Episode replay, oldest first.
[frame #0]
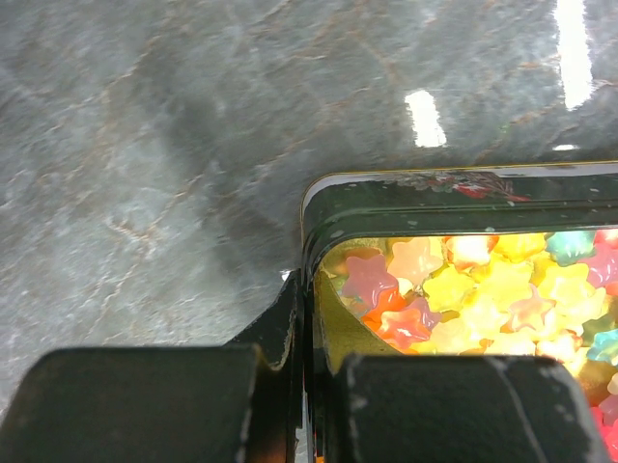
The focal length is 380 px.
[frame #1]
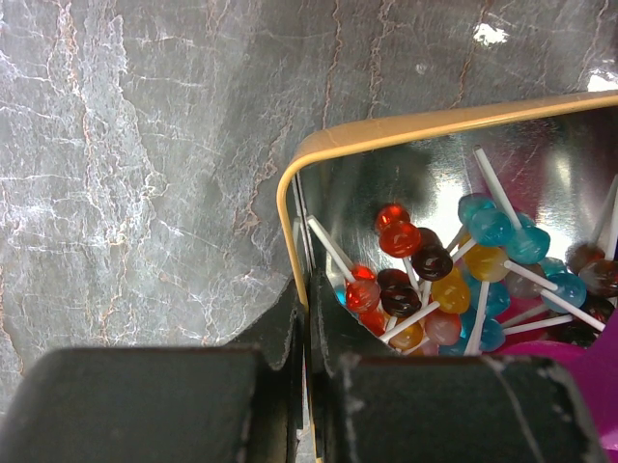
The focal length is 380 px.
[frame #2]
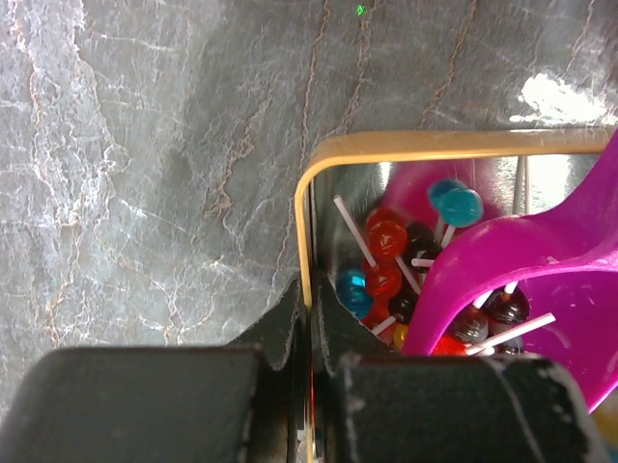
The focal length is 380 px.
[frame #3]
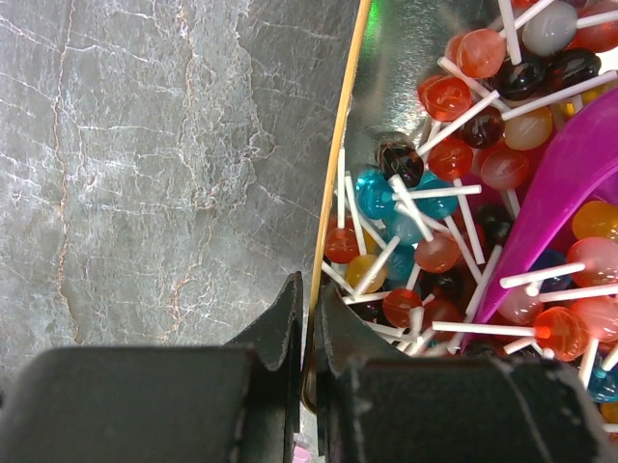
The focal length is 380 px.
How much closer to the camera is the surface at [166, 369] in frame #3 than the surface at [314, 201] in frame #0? 10.7 centimeters
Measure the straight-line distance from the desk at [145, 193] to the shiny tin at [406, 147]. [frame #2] 10.4 centimeters
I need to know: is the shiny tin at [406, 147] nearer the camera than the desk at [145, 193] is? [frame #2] yes
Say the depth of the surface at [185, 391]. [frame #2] 3.2 centimeters
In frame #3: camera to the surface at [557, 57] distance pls 11.6 centimeters
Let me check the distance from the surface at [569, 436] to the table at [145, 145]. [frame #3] 16.6 centimeters
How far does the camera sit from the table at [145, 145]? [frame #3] 15.8 centimeters
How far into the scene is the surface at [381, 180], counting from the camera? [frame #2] 14.3 centimeters
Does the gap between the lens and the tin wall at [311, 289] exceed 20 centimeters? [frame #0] no
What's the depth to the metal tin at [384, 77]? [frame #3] 13.5 centimeters
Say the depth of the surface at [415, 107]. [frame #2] 13.3 centimeters
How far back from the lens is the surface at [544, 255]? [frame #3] 12.9 centimeters
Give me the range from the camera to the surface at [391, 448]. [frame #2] 2.9 centimeters
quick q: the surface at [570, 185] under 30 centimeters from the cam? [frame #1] yes
